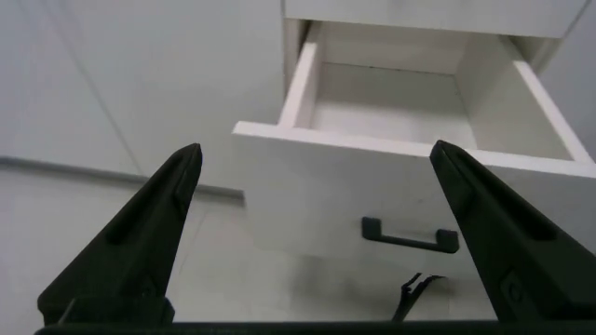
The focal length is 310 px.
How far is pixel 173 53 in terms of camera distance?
49.9 cm

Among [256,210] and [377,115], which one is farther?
[377,115]

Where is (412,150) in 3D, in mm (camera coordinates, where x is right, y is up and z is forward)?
(100, 21, 265)

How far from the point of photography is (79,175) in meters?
0.900

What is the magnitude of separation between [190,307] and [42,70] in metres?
0.557

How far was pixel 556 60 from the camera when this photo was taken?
0.410m

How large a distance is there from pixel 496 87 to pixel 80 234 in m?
0.968

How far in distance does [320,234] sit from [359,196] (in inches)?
3.56

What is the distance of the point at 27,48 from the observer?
0.547m

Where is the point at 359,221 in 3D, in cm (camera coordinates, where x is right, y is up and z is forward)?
(7.1, -5.4, 34.5)

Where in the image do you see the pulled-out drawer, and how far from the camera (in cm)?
[307, 194], 32.8 cm

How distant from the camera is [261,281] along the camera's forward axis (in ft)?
2.271

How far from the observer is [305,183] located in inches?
12.43

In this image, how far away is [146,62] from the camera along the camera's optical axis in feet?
1.707

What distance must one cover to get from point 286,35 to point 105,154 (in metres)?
0.560

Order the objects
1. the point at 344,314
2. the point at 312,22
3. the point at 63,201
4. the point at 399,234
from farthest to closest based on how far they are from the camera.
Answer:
the point at 63,201, the point at 344,314, the point at 312,22, the point at 399,234

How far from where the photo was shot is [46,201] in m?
0.842

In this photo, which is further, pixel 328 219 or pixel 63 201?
pixel 63 201
